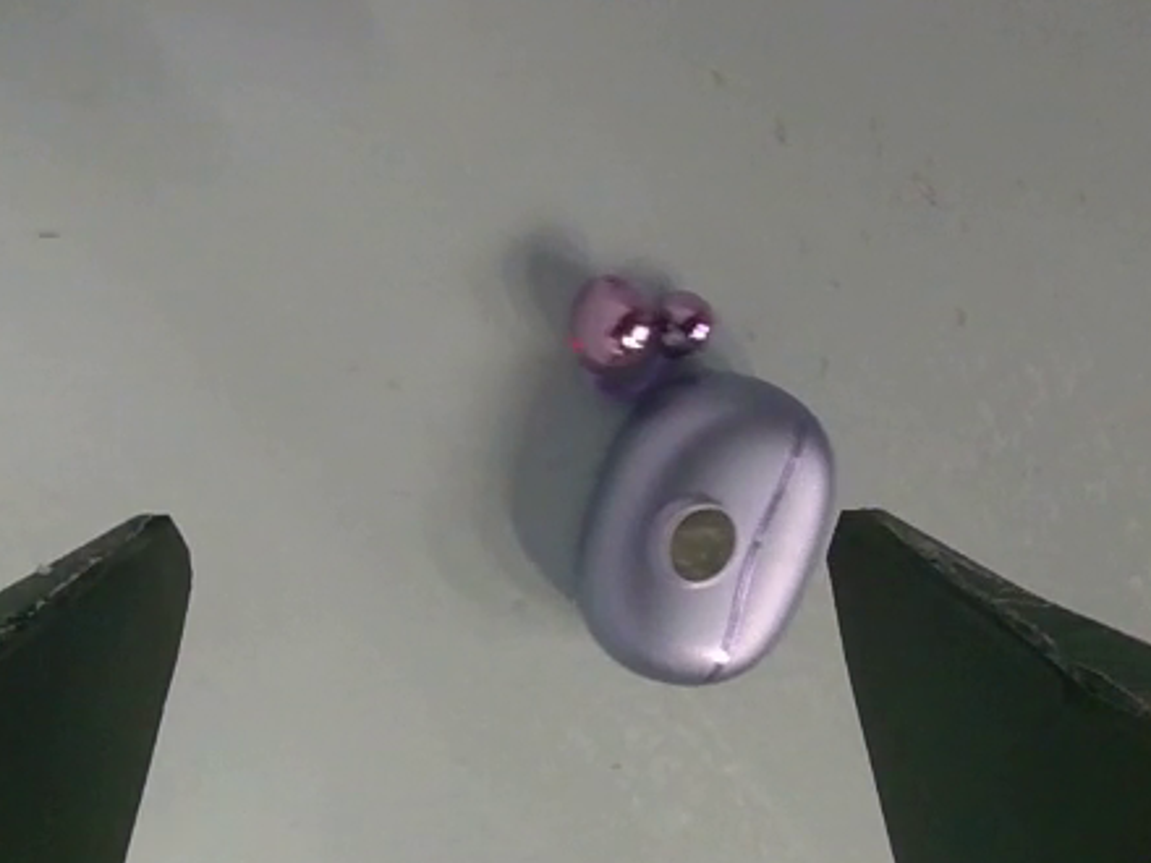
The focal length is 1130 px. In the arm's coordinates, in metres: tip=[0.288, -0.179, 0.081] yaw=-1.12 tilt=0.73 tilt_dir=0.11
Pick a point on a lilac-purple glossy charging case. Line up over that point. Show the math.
Lilac-purple glossy charging case: at (707, 532)
Spot straight below the gripper: (400, 425)
Gap right in the image: about 0.054 m
Gap up in the image: about -0.019 m
Image right, in the arm's axes = (cos(yaw), sin(yaw)) = (cos(-1.12), sin(-1.12)) = (0.436, -0.900)
Image up, in the arm's axes = (-sin(yaw), cos(yaw)) = (0.900, 0.436)
Move = gap right * image right + gap up * image up = 0.054 * (0.436, -0.900) + (-0.019) * (0.900, 0.436) = (0.006, -0.057) m
Goal = tip + move = (0.288, -0.179) + (0.006, -0.057) = (0.294, -0.236) m
Distance to move = sqrt(0.006^2 + (-0.057)^2) = 0.057 m
Lined up to begin with (within 0.02 m)? 0.057 >= 0.02, so no
